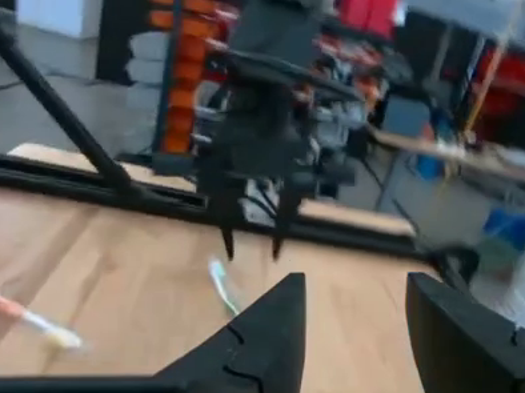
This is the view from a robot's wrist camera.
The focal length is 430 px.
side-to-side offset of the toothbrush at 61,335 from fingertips Best guess: 23.9 cm left.
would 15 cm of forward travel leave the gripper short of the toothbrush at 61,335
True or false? true
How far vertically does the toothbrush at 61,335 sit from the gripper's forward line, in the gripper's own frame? Estimate: 18.2 cm down.
